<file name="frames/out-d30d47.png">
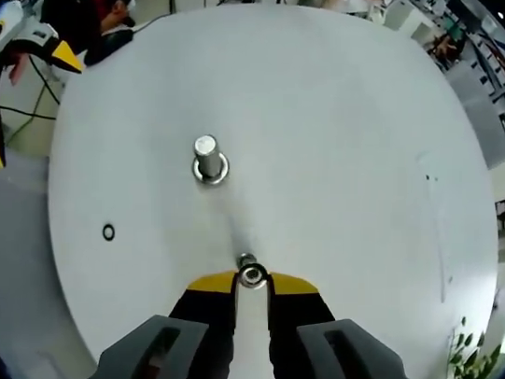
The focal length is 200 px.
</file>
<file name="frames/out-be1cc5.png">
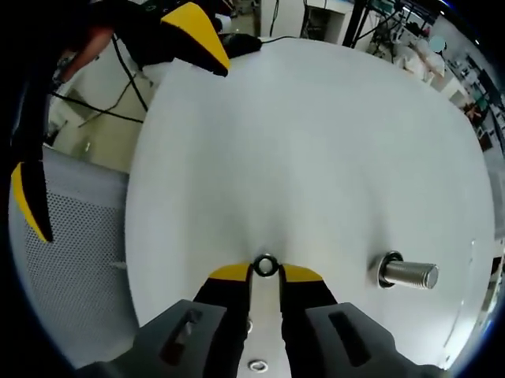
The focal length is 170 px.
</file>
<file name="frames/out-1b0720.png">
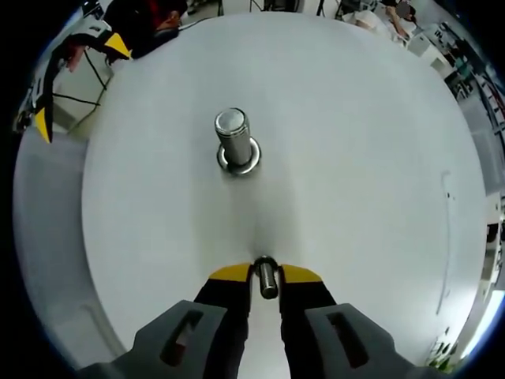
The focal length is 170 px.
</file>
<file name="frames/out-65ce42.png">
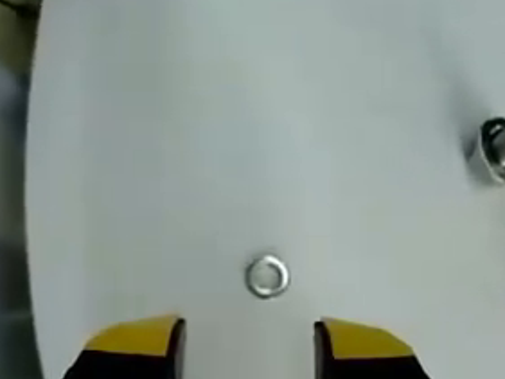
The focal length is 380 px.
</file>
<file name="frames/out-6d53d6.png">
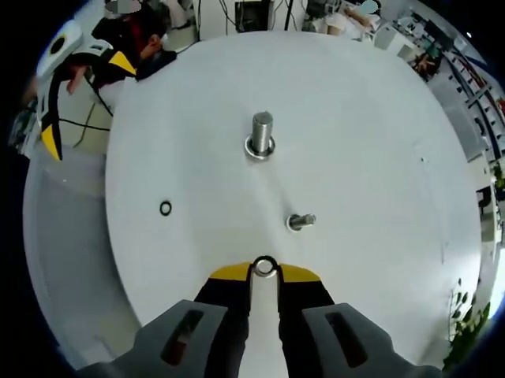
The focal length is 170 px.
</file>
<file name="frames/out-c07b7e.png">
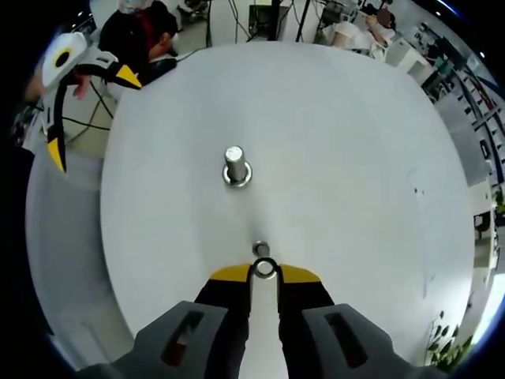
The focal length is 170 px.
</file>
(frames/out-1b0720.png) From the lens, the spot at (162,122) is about 15.8 cm away.
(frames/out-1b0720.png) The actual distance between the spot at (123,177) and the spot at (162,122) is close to 7.9 cm.
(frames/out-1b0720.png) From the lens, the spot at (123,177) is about 14.8 cm away.
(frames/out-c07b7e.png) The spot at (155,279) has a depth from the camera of 17.3 cm.
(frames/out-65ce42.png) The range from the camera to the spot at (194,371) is 15.5 cm.
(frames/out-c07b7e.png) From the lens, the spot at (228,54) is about 28.9 cm away.
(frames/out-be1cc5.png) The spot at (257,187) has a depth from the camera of 13.6 cm.
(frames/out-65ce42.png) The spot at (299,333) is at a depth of 15.9 cm.
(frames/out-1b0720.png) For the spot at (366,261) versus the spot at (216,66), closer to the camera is the spot at (366,261).
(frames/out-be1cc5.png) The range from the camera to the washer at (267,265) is 12.0 cm.
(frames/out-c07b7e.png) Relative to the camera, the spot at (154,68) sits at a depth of 24.3 cm.
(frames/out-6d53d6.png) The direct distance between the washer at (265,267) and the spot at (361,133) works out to 24.3 cm.
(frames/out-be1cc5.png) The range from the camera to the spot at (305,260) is 12.0 cm.
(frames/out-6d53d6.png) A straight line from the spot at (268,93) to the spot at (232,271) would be 24.5 cm long.
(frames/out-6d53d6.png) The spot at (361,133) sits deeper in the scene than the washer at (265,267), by 9.7 cm.
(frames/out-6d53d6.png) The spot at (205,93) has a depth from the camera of 22.5 cm.
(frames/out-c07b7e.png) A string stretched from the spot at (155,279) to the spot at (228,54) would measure 46.0 cm.
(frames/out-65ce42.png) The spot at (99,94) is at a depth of 19.1 cm.
